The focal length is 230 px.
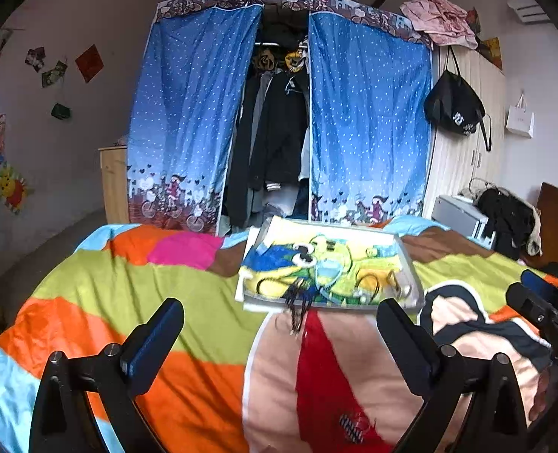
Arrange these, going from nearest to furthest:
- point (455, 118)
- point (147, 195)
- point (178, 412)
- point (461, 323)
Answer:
point (178, 412)
point (461, 323)
point (455, 118)
point (147, 195)

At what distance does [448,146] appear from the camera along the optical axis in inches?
39.81

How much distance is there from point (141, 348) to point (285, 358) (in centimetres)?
32.0

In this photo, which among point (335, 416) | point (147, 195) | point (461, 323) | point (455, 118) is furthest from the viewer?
point (147, 195)

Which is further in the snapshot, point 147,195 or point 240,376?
point 147,195

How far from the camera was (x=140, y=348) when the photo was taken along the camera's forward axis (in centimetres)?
6.4

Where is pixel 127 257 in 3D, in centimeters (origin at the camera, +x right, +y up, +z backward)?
(-39.6, -7.9, -50.6)

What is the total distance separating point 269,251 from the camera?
52.5cm

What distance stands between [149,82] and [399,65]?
1.294 meters

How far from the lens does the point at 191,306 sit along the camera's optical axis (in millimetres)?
403

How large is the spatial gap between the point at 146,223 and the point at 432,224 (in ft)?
4.485

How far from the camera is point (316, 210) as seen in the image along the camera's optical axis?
112.7cm

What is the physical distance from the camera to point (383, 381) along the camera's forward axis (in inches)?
11.71

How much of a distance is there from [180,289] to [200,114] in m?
0.875

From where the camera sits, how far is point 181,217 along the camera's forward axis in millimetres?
1165

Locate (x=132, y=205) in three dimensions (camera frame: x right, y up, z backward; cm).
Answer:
(-80.5, 12.0, -108.9)

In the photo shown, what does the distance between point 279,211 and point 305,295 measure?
123.3 cm

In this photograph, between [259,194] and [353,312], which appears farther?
[259,194]

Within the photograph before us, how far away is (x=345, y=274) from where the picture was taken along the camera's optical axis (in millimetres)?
469

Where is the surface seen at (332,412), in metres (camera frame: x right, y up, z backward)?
(0.081, -0.282, -0.260)

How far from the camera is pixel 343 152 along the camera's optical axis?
1.055m

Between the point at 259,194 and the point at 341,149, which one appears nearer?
the point at 341,149

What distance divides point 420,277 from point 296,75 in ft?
3.570
